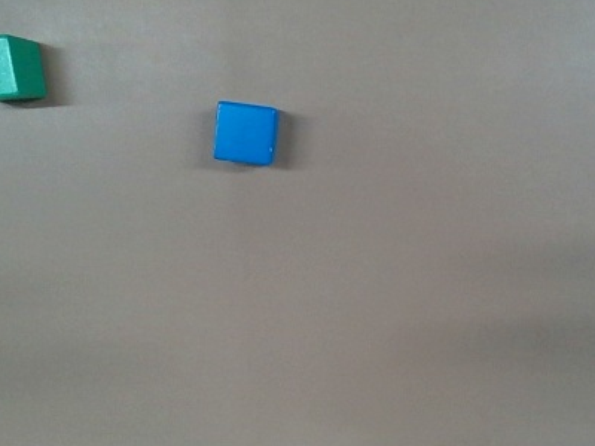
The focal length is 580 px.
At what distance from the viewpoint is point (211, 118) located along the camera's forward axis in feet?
1.78

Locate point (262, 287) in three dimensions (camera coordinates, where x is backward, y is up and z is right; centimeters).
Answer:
(-55.8, -6.3, -3.3)

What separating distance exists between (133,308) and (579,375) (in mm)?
445

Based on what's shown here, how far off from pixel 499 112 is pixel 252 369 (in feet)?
1.11

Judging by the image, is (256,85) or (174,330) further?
(174,330)

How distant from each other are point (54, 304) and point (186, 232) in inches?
6.04

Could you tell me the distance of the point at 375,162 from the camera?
53.6 cm

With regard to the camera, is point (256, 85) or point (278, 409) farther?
point (278, 409)

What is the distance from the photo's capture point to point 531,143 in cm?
52.1

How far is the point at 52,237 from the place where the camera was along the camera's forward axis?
56.9cm

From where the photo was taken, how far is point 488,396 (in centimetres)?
55.3

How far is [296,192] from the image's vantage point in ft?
1.79

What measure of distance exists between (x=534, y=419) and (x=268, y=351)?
0.28m

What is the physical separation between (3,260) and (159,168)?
0.600 feet

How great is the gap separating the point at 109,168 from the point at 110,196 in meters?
0.03

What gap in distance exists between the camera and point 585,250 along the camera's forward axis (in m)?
0.53

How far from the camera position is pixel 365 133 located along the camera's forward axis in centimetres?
53.3

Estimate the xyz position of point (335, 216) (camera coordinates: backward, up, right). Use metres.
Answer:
(-0.544, 0.006, 0.036)

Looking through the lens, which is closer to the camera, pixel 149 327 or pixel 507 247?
pixel 507 247

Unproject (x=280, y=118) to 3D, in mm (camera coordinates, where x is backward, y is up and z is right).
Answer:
(-538, 96, -15)

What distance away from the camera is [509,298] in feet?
1.77
